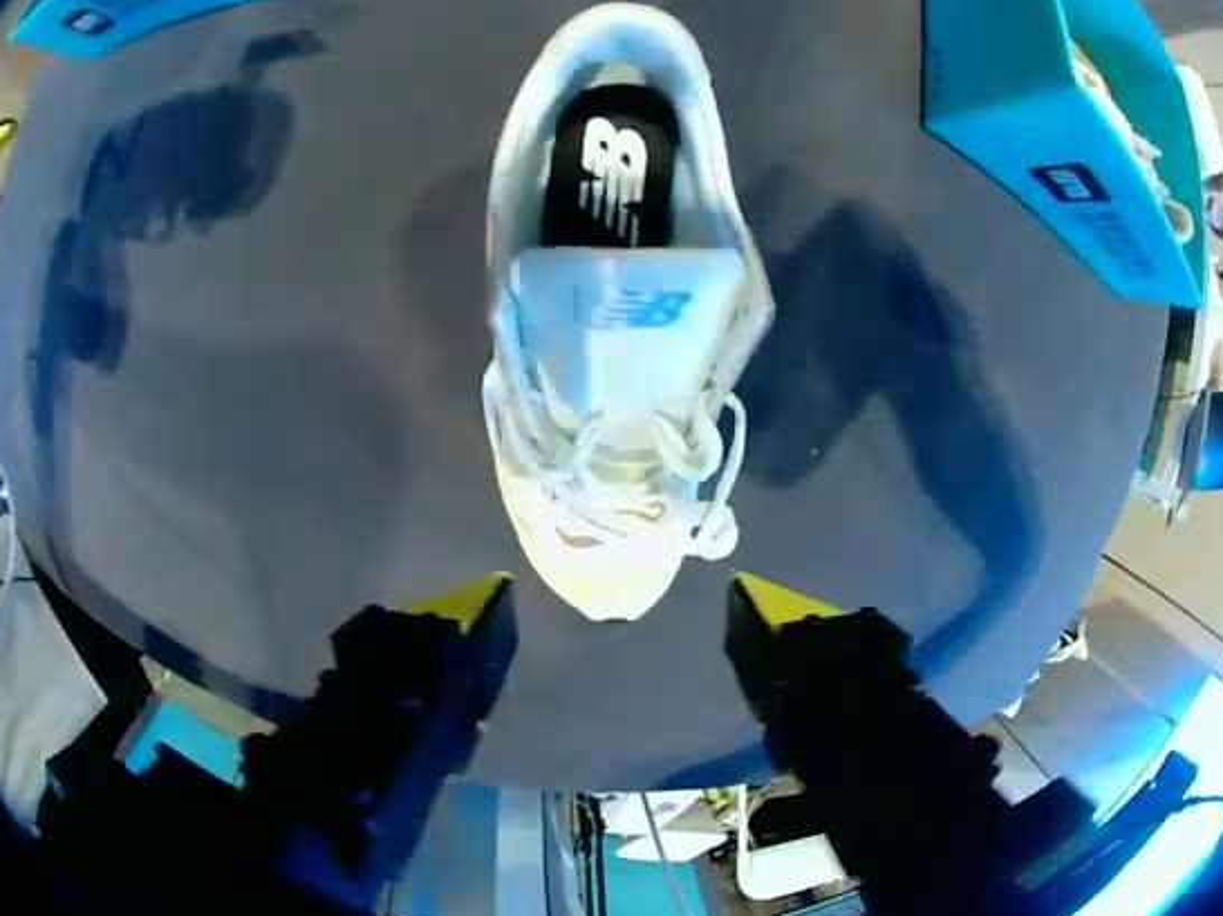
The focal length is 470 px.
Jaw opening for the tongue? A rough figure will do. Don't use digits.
Six centimetres.

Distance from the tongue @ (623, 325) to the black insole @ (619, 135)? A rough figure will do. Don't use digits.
Eleven centimetres.

